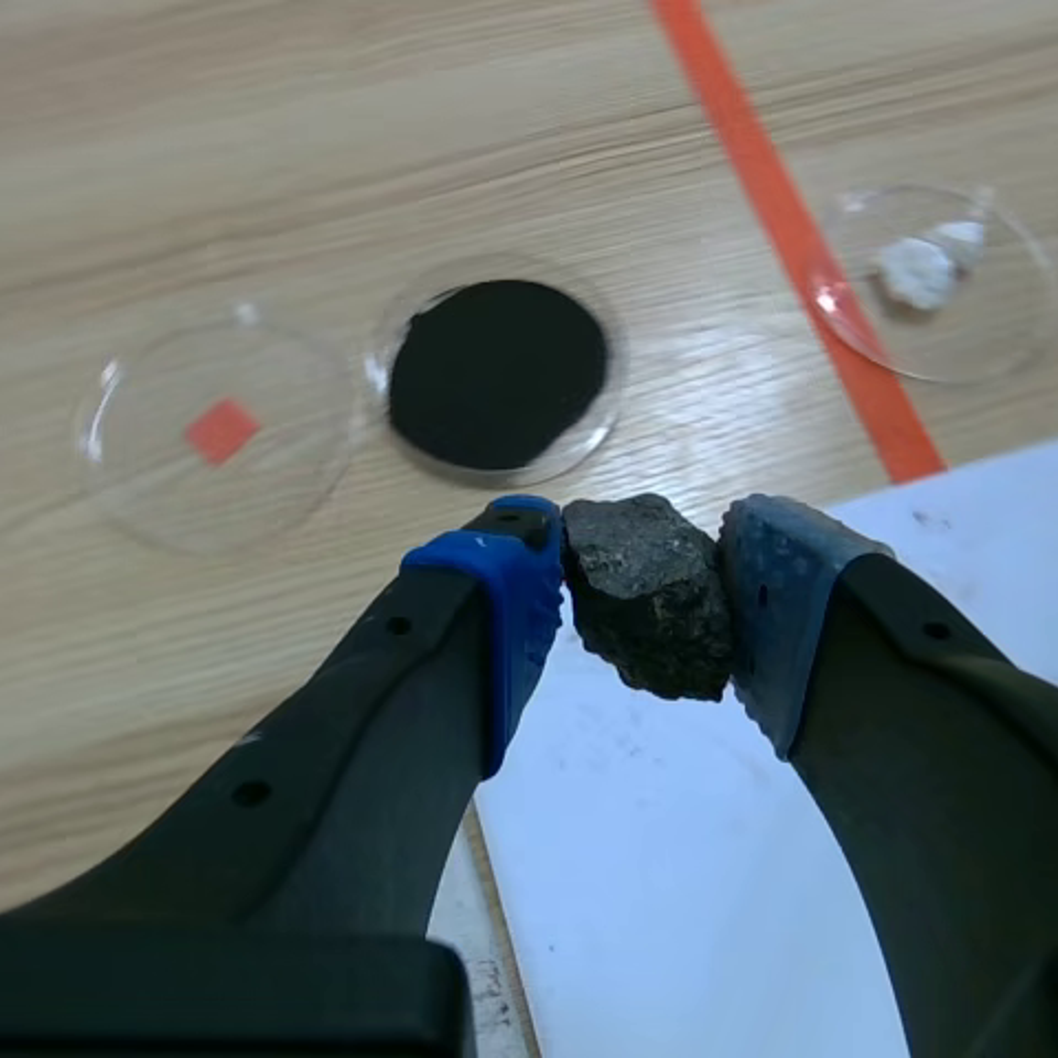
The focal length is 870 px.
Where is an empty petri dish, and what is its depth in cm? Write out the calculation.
Pixel: (219, 433)
Opposite edges: (92, 495), (351, 373)
Span in pixels = sqrt((351 - 92)^2 + (495 - 373)^2) = 286 px
Real span: about 9.6 cm
Depth = focal length * real span / span in pixels = 870 * 9.6 / 286 = 29.2 cm
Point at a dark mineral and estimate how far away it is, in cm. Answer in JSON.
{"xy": [649, 611], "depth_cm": 13.6}
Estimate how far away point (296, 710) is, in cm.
8.8
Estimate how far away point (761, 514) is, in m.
0.13
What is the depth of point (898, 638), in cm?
10.1
